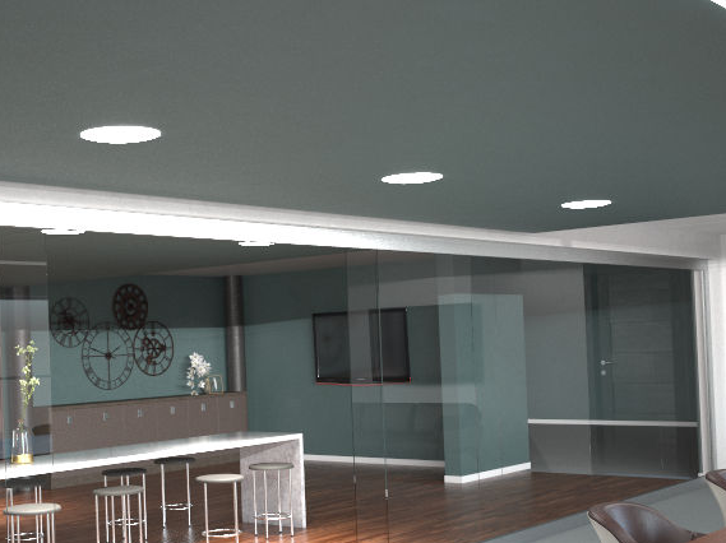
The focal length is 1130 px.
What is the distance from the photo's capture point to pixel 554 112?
3.50m

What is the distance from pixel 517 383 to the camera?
7549 millimetres

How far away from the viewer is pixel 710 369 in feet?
33.6

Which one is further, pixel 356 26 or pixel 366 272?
pixel 366 272

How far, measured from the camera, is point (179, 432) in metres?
12.5

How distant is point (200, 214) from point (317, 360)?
7.96 m

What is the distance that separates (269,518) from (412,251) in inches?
94.2

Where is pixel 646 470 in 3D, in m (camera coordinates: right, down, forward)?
(2.21, 1.58, 9.09)

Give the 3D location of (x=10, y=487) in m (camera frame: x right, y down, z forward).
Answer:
(-1.38, 0.85, 4.31)

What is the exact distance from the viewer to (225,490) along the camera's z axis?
34.8 feet

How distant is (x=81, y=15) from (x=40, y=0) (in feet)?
0.40

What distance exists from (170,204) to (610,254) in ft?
15.3

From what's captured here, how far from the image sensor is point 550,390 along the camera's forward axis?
26.0ft

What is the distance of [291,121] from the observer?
11.2 feet

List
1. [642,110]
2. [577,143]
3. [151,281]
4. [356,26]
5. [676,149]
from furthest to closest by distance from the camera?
[151,281]
[676,149]
[577,143]
[642,110]
[356,26]

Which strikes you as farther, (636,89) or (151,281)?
(151,281)

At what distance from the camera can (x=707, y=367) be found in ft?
33.6

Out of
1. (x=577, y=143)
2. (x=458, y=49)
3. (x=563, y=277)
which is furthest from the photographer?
(x=563, y=277)

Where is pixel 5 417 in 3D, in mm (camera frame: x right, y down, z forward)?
(-1400, 572, 4313)

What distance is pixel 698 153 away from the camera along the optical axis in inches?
176

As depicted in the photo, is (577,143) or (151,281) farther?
(151,281)

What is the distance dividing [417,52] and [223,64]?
1.49ft

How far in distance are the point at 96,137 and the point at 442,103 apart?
41.0 inches
